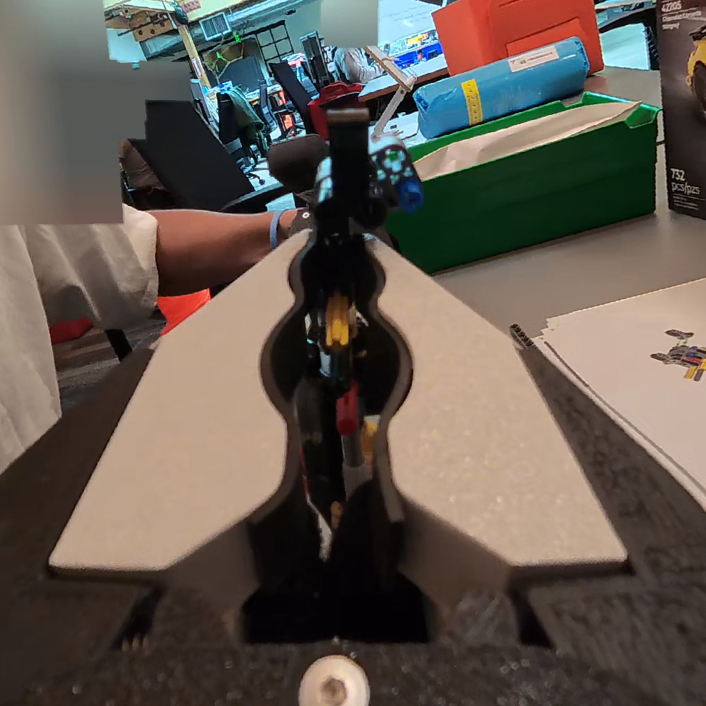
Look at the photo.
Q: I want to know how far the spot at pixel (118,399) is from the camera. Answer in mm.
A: 86
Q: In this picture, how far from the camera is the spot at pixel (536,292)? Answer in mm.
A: 504
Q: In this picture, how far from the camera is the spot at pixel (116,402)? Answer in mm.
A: 85
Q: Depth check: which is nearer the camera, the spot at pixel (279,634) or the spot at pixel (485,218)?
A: spot at pixel (279,634)
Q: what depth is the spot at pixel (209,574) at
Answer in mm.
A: 68
